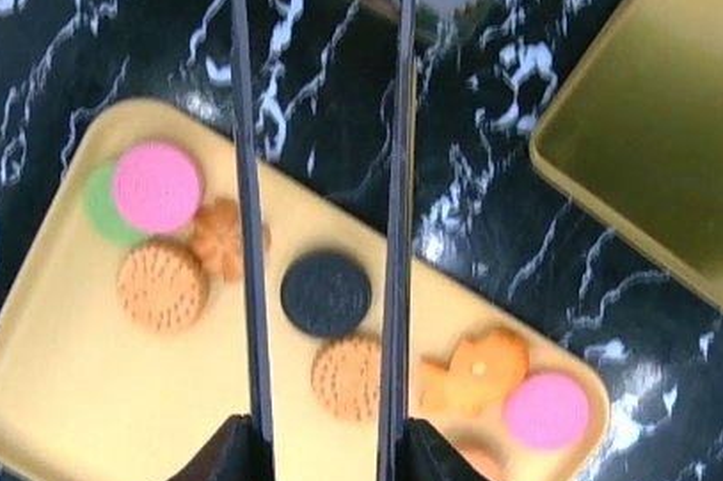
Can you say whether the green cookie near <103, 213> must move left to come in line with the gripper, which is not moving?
nope
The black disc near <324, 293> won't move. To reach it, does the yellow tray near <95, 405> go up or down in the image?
up
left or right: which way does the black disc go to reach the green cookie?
left
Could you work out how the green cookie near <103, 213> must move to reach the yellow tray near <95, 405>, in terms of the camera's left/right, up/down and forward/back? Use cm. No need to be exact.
left: 2 centimetres, then down: 10 centimetres, then forward: 4 centimetres
